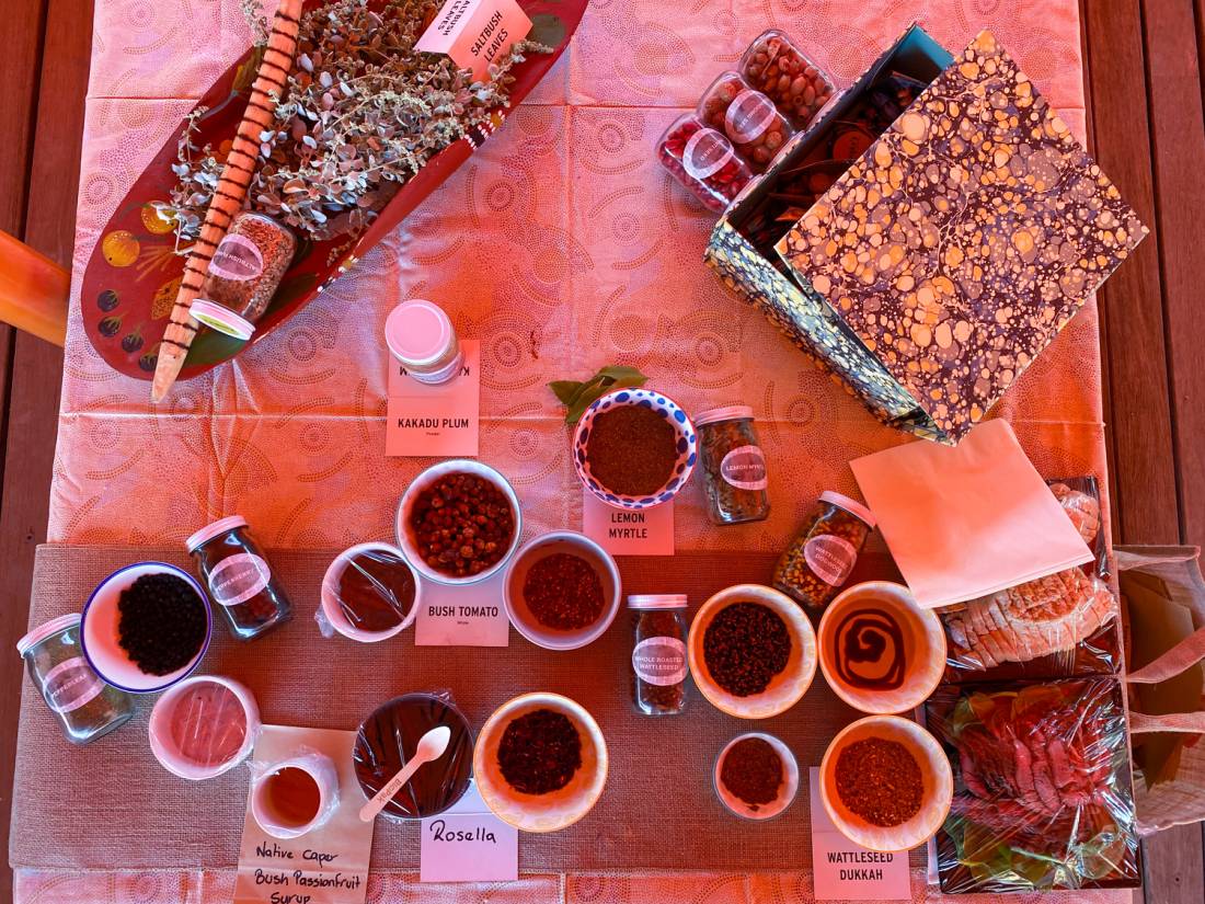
40 cm: is the small bowl of dark paste at (540,762) farther than that from the camera? True or false?
True
For this image, determine the depth of the small glass jar with pink label at (239,579). Roughly is fine.
68 cm
What's the range from the camera to the surface at (116,294)? Roughly is fine.
72 cm
what is distance between the patterned gift box at (938,242) and the small glass jar with pink label at (239,579)
Roughly is fine.
59 cm
Roughly how far is the bowl of red dukkah powder at (886,784) from the small bowl of dark paste at (540,762) in the actual scene? Roughly is fine.
27 cm
